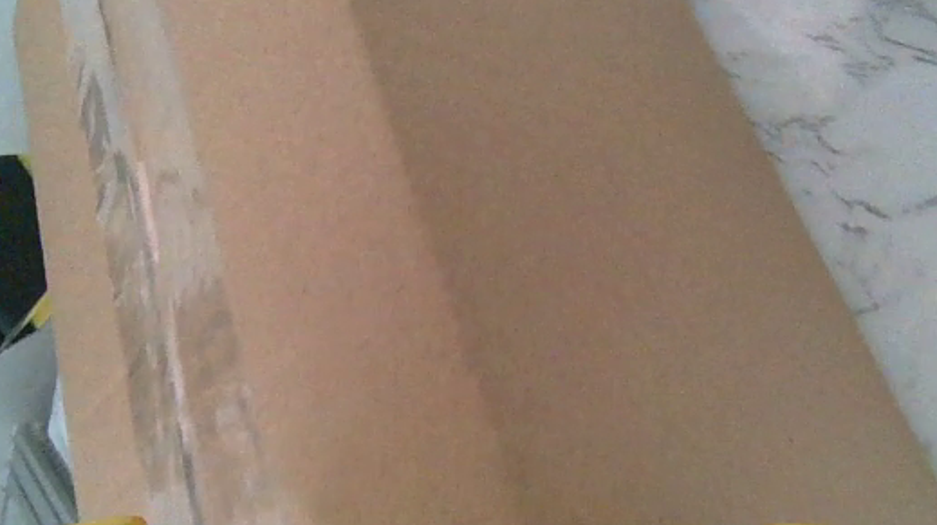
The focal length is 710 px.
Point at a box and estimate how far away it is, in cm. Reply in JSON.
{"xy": [459, 341], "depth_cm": 8.8}
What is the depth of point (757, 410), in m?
0.131
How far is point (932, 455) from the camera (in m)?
0.189
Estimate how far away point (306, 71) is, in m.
0.105
